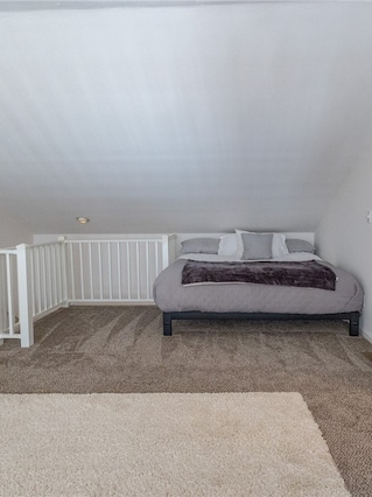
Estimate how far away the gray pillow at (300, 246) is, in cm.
430.1
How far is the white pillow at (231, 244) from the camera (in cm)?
423.4
